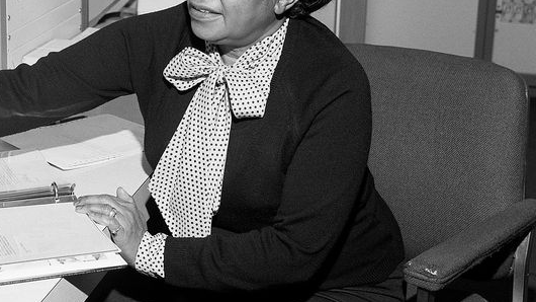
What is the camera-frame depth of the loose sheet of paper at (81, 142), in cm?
193.3
